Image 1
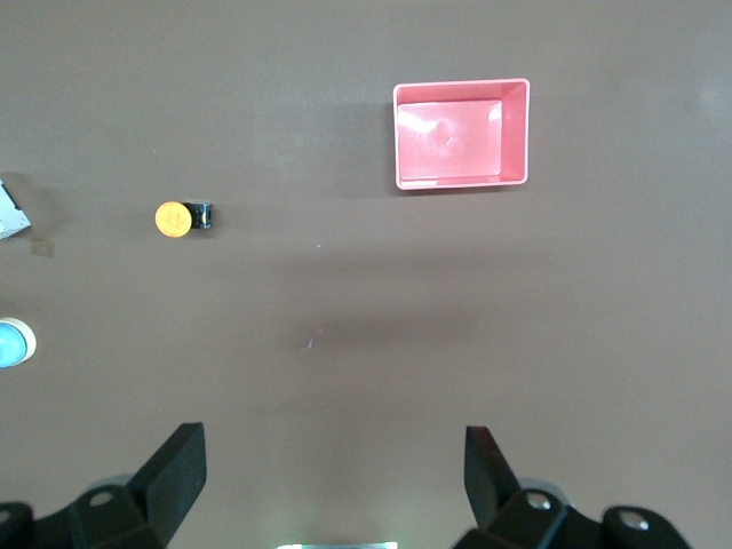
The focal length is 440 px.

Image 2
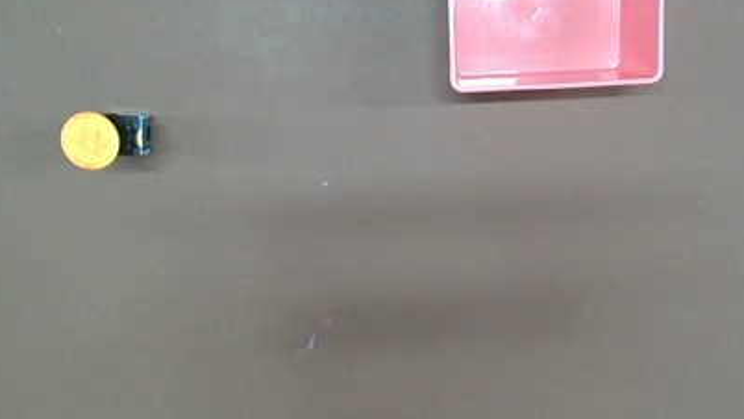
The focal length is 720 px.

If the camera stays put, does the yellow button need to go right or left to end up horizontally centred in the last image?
right
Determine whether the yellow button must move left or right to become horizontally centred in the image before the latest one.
right
